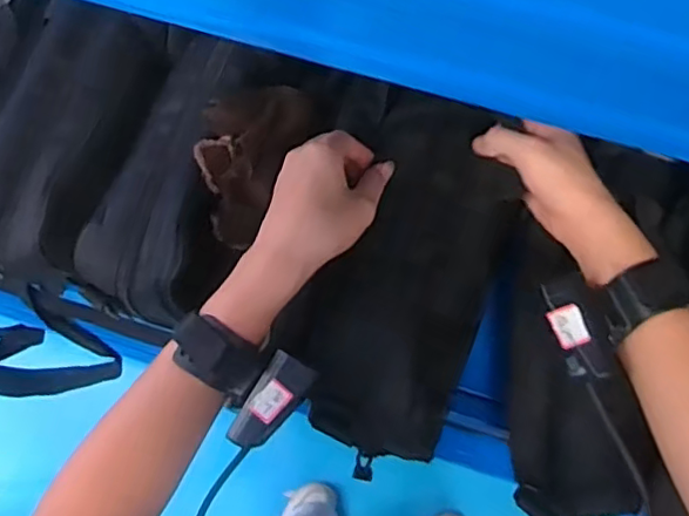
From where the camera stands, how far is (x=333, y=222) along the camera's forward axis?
0.45 meters

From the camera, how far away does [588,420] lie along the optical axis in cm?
51.1

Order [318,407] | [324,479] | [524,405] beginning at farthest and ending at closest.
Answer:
[324,479]
[524,405]
[318,407]

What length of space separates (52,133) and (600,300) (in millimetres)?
418

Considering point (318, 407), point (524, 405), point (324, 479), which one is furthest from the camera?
point (324, 479)

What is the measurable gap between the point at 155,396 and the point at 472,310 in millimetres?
244

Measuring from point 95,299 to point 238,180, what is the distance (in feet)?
0.47

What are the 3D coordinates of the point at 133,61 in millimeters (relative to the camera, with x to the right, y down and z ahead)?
(-174, -162, 563)

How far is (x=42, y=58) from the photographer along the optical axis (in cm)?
54.6

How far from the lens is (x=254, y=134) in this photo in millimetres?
525

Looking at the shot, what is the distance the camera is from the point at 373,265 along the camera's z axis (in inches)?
20.03

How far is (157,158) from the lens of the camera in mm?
524

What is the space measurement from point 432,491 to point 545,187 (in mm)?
1162

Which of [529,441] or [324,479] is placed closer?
[529,441]

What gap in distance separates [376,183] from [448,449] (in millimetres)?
1142

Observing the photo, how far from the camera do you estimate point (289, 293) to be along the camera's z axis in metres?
0.44

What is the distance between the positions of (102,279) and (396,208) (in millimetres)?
229

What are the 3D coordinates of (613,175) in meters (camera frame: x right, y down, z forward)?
(0.211, -0.065, 0.537)

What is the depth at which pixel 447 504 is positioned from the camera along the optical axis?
1.48m

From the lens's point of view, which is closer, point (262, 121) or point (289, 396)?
point (289, 396)

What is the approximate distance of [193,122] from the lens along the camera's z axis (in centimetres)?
52.9

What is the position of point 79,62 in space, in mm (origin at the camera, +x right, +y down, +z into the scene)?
(-213, -157, 549)

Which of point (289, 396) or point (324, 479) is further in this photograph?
point (324, 479)
